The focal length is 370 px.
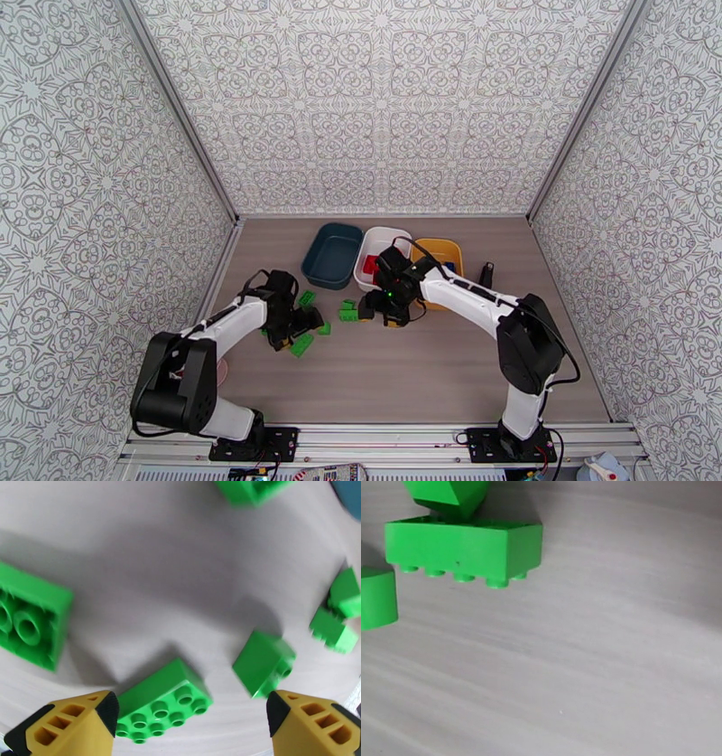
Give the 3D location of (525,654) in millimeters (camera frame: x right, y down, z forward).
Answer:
(-8, 17, 176)

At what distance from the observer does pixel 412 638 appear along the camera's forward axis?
0.21 metres

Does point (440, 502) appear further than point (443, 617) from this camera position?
No

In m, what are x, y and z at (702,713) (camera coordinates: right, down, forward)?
(0.072, 0.039, 0.145)

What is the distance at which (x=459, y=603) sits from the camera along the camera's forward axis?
0.601 ft

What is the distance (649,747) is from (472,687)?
0.10 metres

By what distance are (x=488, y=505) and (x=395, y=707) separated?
0.16 meters

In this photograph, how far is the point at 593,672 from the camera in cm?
16.3

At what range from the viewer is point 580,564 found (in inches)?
5.93

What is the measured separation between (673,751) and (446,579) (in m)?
0.14

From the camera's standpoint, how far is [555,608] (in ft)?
0.53

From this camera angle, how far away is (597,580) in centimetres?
15.0

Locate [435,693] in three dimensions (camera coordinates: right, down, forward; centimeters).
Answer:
(-6.4, 4.5, 21.2)

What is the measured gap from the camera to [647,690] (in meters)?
0.15

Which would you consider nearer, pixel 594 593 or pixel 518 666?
pixel 594 593

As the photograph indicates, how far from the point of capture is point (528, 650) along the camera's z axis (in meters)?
0.17

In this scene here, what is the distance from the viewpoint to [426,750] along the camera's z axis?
0.775 feet

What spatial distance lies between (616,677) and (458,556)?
0.09 m

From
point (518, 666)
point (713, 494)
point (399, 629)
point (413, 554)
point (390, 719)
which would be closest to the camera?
point (713, 494)

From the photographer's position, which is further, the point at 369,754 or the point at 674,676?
the point at 369,754

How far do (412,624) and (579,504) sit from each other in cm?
12.0

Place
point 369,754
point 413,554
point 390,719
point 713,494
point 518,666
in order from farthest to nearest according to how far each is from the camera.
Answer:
point 369,754 > point 390,719 > point 518,666 > point 413,554 > point 713,494

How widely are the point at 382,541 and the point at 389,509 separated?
2.0cm
